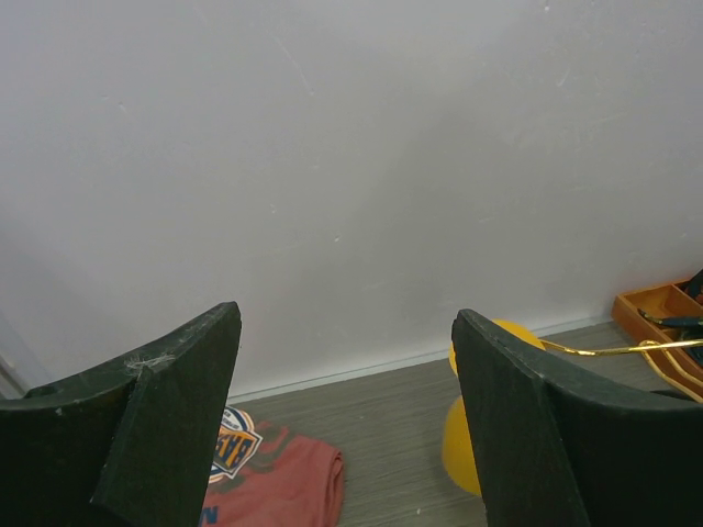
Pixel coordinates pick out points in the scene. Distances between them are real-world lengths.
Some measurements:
point (289, 401)–point (682, 186) distance	0.633 m.
point (59, 120)–point (395, 141) distance	0.350 m.
point (292, 289)–point (534, 113) distance	0.370 m.
camera range to point (682, 186)	0.585 m.
point (59, 120) depth	0.428 m.
closer: point (534, 113) or point (292, 289)	Point (534, 113).
depth at point (289, 401)	0.643 m.
